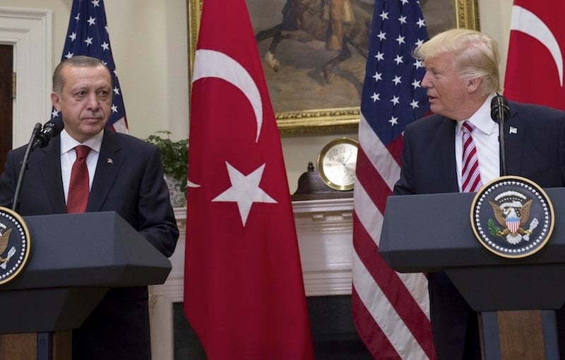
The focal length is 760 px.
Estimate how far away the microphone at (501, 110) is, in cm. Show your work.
Edge pixels: (497, 93), (497, 123)
Actual size across the view: about 8.5 cm
Size in the image = 123 - 93 = 30 px
Depth = focal length * actual size / size in the image = 760 * 8.5 / 30 = 215.3 cm
